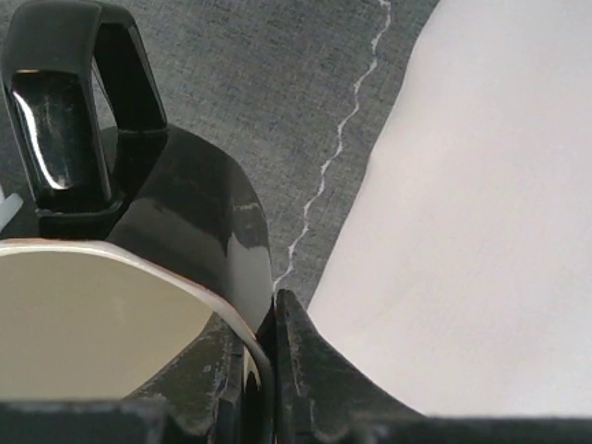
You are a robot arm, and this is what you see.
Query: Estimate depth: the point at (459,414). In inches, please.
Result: 12.6
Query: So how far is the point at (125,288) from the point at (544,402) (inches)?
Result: 11.1
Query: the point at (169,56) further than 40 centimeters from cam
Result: No
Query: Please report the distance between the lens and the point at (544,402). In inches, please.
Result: 12.7
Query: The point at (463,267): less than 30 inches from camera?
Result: Yes
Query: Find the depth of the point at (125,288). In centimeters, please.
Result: 14.0
